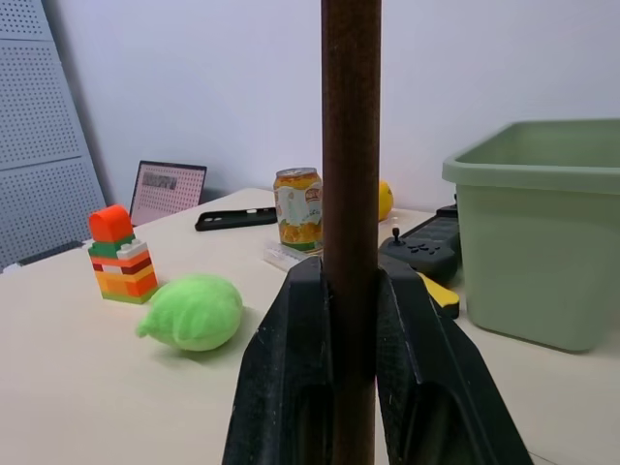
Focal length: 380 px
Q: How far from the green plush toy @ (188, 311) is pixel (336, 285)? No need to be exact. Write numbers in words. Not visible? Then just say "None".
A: two hundred sixty-four millimetres
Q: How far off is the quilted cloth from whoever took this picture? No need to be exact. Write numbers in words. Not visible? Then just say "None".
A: None
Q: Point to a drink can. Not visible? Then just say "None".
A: (297, 207)
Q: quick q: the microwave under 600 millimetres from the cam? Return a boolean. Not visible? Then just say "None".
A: None
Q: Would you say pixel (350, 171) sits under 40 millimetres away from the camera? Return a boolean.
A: false
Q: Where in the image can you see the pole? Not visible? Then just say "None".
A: (351, 194)
